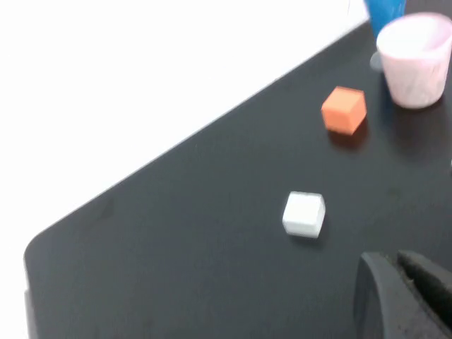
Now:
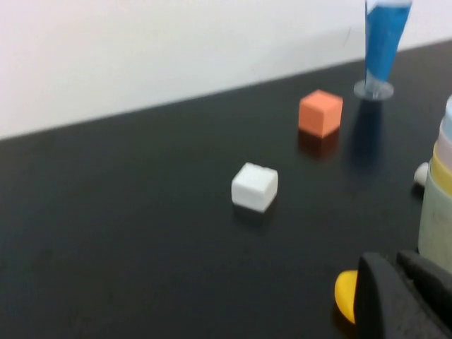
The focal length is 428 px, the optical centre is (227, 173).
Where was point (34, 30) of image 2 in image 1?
[65, 121]
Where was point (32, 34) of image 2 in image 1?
[65, 126]
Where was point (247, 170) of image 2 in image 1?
[294, 202]
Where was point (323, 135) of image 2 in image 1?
[352, 132]
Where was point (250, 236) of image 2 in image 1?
[313, 266]
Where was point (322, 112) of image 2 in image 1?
[346, 113]
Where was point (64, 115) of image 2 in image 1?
[114, 177]
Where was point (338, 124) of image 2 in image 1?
[365, 115]
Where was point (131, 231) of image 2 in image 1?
[210, 286]
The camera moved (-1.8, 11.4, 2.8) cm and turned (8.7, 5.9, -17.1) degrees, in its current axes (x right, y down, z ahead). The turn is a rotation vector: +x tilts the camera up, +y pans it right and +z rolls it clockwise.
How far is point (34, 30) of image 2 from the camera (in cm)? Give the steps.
Match in image 1: (65, 121)
Lens distortion: small
Corrected for the turn = (65, 121) rotated by (-8.7, -5.9, 17.1) degrees = (30, 131)
Shift in y = 131 - 30 = 101 px
Pixels from centre = 131 - 173 = -42 px
Depth = (focal length · move down - pixels from centre · move ahead) / shift = (428 · 11.4 - (-42) · 2.8) / 101 = (4879.2 - (-117.6)) / 101 = 4996.8 / 101 = 49.5 cm
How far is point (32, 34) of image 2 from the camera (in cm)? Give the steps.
Match in image 1: (65, 126)
Lens distortion: small
Corrected for the turn = (65, 126) rotated by (-8.7, -5.9, 17.1) degrees = (28, 136)
Shift in y = 136 - 34 = 102 px
Pixels from centre = 136 - 173 = -37 px
Depth = (focal length · move down - pixels from centre · move ahead) / shift = (428 · 11.4 - (-37) · 2.8) / 102 = (4879.2 - (-103.6)) / 102 = 4982.8 / 102 = 48.9 cm
